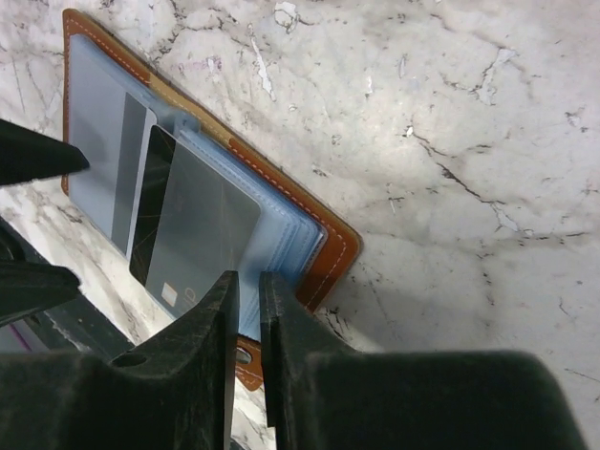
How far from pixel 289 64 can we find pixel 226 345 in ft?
0.268

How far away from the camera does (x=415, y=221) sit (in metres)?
0.118

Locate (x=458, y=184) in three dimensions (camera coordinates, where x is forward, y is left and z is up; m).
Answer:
(0.108, -0.040, 0.010)

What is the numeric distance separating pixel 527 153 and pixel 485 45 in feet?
0.084

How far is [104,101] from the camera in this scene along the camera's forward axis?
166 millimetres

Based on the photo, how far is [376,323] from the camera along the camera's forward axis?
13.9 centimetres

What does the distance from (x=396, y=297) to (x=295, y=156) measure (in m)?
0.055

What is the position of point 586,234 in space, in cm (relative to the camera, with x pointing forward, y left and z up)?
(9.6, -6.3, -0.2)

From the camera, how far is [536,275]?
105mm

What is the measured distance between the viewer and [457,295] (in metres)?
0.119

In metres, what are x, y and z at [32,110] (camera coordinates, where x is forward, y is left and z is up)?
(0.232, 0.158, 0.068)

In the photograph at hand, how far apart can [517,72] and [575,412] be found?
0.287 feet

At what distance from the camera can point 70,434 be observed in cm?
2.9

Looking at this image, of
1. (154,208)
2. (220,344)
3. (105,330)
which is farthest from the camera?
(105,330)

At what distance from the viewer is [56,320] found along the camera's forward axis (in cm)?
33.9

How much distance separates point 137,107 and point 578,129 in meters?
0.139

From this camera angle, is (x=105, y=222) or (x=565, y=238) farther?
(x=105, y=222)

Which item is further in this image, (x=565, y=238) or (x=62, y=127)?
(x=62, y=127)

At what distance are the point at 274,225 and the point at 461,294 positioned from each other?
6.0 cm

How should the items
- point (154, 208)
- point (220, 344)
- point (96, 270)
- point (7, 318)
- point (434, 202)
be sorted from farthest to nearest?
point (96, 270), point (154, 208), point (7, 318), point (434, 202), point (220, 344)

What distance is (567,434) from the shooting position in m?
0.032

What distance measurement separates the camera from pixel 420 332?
0.427ft

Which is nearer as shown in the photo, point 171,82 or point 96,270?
point 171,82
